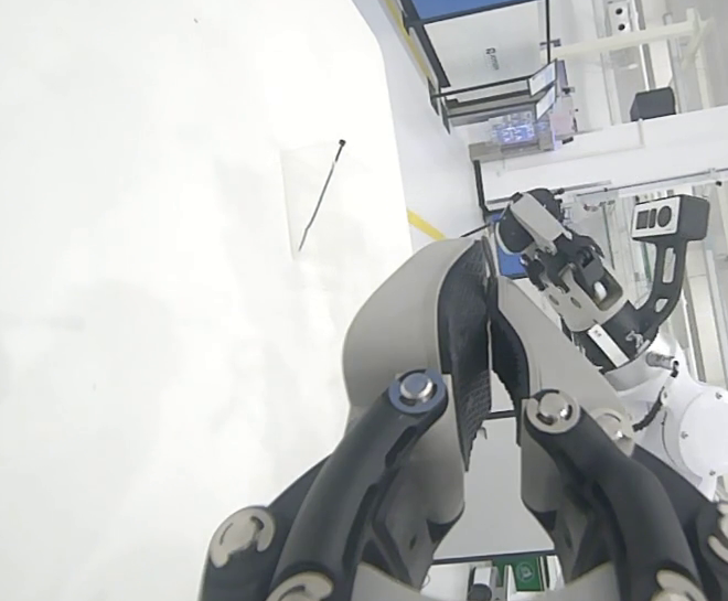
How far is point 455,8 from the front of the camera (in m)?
2.953

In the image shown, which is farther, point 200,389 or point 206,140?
point 206,140

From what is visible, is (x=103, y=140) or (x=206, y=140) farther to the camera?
(x=206, y=140)

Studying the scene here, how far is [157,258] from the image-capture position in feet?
0.972

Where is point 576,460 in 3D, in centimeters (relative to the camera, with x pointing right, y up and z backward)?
(3.2, -2.5, -7.4)

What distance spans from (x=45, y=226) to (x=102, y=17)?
0.118 metres

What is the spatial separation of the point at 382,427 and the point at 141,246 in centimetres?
23.8

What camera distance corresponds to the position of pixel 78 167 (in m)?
0.259

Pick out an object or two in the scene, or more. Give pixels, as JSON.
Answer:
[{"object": "loose tie", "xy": [319, 192]}]

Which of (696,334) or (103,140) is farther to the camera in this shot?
(696,334)

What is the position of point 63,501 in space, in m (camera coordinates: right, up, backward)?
(-0.115, -0.078, -0.231)

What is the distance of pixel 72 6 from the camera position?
26.4 cm

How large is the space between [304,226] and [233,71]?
0.435 feet

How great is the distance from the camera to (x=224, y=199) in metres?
0.358

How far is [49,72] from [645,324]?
392 millimetres

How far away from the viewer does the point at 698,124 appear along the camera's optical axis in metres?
2.708

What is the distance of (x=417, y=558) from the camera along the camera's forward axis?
92mm

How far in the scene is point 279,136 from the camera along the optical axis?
17.29 inches
